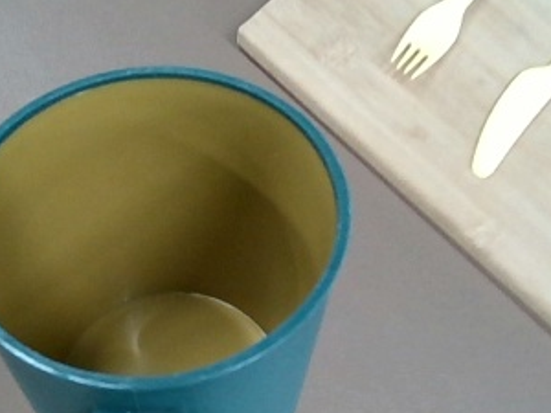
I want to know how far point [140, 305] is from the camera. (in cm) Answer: It's roughly 22.0 centimetres from the lens.
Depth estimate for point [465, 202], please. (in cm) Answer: I'd estimate 41.7 centimetres.
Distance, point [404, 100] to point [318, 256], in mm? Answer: approx 289 millimetres
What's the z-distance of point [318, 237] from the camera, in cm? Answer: It's about 16.1 centimetres away.
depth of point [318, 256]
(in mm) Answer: It's roughly 160 millimetres from the lens.
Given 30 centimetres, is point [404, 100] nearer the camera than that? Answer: No
